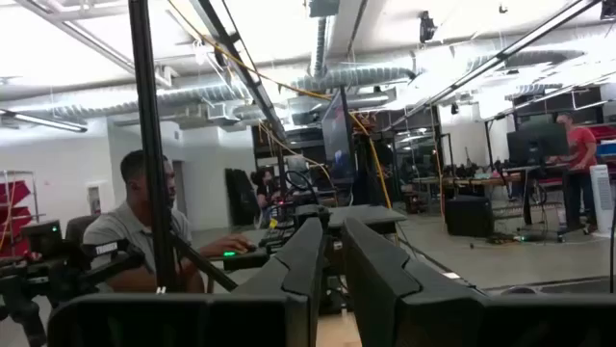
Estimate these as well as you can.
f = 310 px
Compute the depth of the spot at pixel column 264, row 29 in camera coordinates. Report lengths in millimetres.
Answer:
Around 3628 millimetres.
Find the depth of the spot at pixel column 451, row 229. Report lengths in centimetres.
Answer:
Maybe 425.9 centimetres.
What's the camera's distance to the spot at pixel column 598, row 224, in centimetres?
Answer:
It's about 357.9 centimetres away.
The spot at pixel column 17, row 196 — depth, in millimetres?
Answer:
Estimated at 4010 millimetres.
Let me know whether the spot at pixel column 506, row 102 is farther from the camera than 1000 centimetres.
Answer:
no
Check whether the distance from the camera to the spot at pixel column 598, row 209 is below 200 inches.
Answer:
yes
